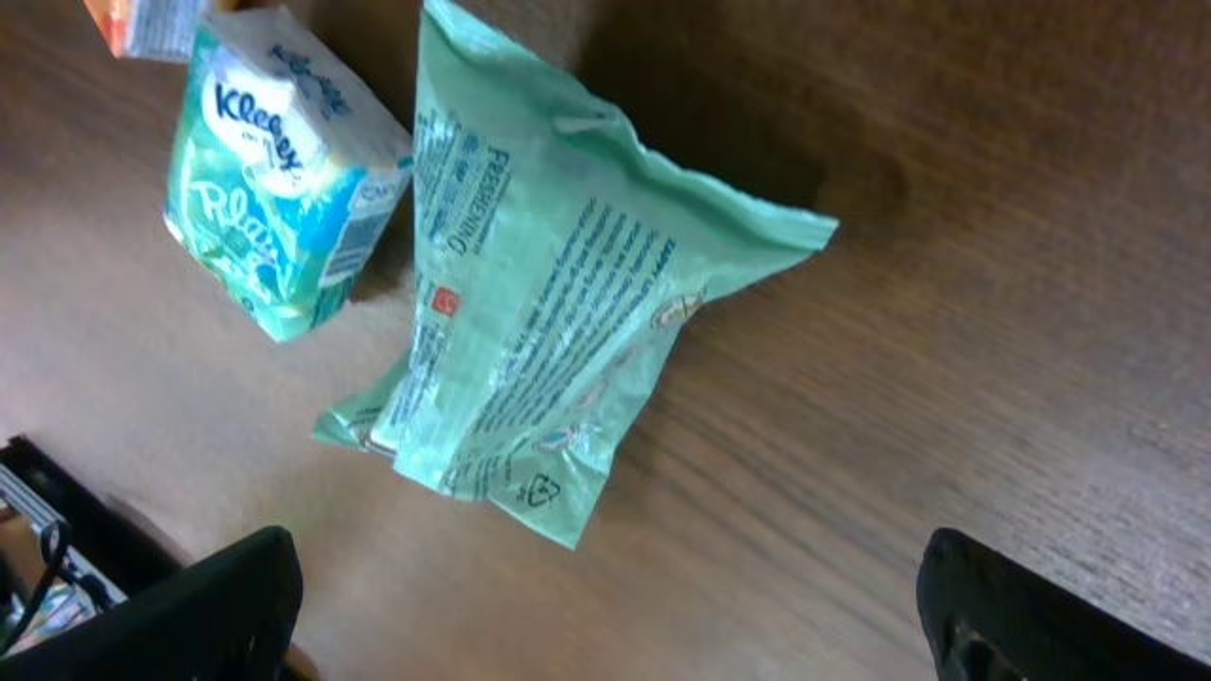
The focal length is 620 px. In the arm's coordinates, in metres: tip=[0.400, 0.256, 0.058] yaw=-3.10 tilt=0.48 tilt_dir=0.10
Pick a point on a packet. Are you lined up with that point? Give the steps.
Packet: pixel (581, 239)
Spot straight below the gripper: (723, 383)
Gap right in the image ≈ -0.018 m
Gap up in the image ≈ 0.042 m
Image right, in the arm's axes = (cos(yaw), sin(yaw)) = (cos(-3.10), sin(-3.10)) = (-0.999, -0.042)
Image up, in the arm's axes = (-sin(yaw), cos(yaw)) = (0.042, -0.999)
Move = gap right × image right + gap up × image up = -0.018 × (-0.999, -0.042) + 0.042 × (0.042, -0.999) = (0.020, -0.041) m
Target = tip + move = (0.400, 0.256) + (0.020, -0.041) = (0.420, 0.215) m
Distance to move = √(0.020² + (-0.041)²) = 0.046 m
Lined up (within 0.02 m)? 0.046 ≥ 0.02, so no
